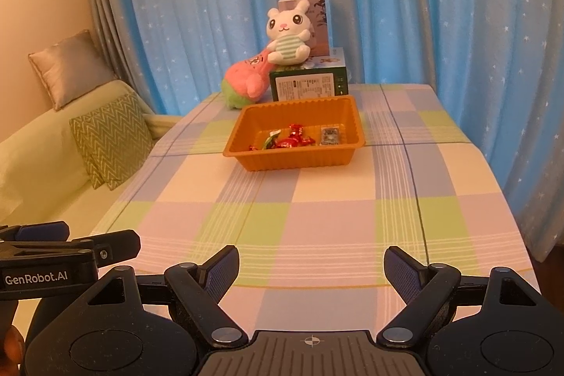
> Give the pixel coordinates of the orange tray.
<297, 159>
